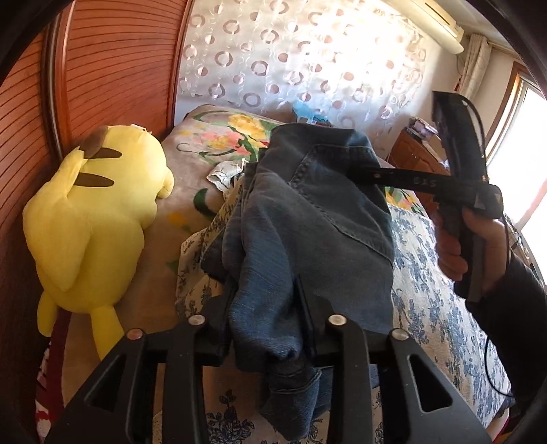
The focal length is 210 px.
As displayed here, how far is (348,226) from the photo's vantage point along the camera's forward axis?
153 millimetres

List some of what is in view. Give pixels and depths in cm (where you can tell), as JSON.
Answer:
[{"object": "yellow plush toy", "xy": [96, 219], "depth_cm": 25.5}, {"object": "wooden wardrobe", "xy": [123, 68]}, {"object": "blue jeans", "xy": [308, 219], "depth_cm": 13.8}]

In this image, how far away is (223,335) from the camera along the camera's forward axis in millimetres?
71

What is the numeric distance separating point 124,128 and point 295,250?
16.91 inches

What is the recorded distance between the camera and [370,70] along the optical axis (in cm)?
135.6

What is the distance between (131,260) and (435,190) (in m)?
0.455

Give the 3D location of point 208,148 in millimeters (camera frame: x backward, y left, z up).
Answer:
(-717, 218, 302)

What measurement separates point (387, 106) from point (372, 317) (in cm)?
224.8

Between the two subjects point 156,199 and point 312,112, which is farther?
point 312,112

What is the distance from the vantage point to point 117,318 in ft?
0.867

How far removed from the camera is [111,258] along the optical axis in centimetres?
27.3

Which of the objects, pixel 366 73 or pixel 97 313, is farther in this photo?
pixel 366 73

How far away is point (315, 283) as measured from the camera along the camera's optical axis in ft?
0.378

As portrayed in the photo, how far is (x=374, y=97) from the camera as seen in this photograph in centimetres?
154.4

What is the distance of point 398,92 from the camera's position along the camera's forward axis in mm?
1448

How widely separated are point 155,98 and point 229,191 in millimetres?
564

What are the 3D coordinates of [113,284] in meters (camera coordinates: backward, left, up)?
(-0.272, 0.255, -0.090)

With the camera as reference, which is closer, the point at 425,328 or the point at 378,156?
the point at 425,328
